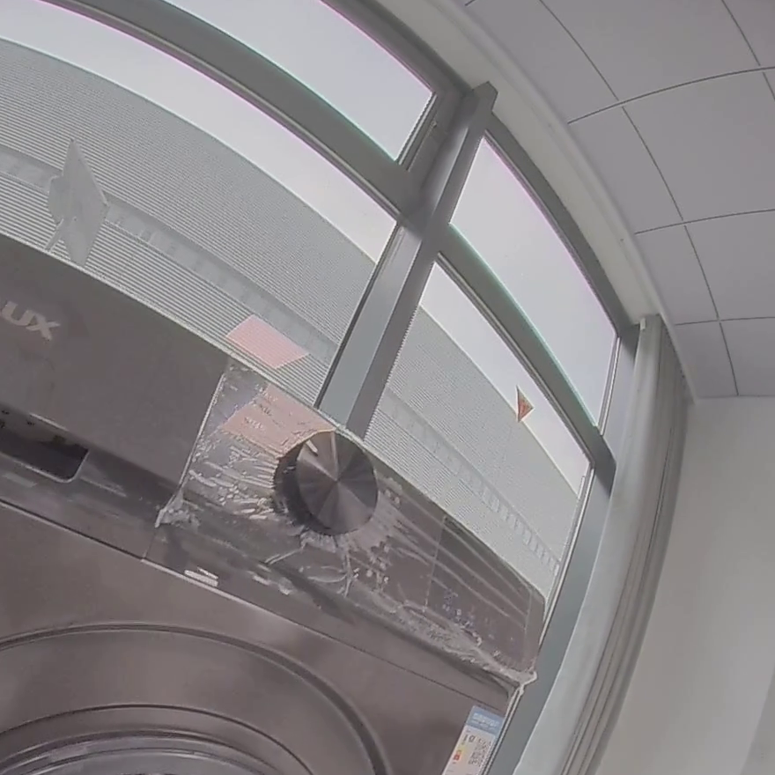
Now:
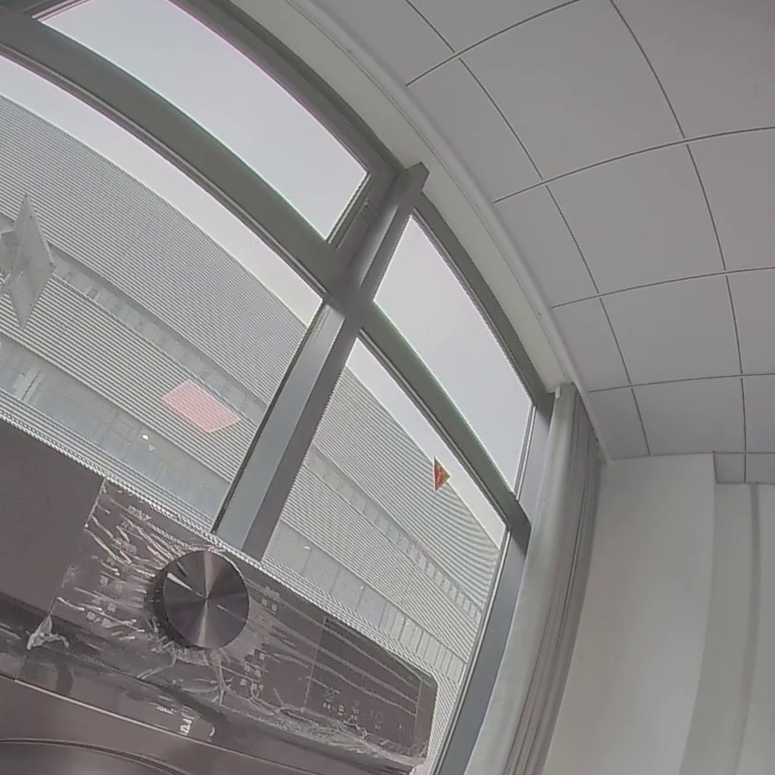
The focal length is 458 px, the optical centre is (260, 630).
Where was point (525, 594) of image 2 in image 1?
[608, 534]
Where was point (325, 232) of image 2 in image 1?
[394, 152]
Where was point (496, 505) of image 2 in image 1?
[580, 440]
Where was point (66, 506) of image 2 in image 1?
[194, 381]
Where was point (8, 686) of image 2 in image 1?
[132, 567]
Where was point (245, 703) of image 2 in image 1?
[369, 596]
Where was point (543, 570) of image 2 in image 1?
[628, 509]
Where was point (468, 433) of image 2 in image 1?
[551, 363]
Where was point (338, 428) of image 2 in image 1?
[410, 364]
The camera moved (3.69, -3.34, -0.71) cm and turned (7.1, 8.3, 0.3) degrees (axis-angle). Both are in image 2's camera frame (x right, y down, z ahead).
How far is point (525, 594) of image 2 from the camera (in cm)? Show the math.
Same point in image 1: (608, 534)
Lens distortion: too large to triangulate
Depth ≈ 194.0 cm
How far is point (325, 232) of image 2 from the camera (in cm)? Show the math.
Same point in image 1: (394, 152)
Lens distortion: too large to triangulate
Depth ≈ 125.2 cm
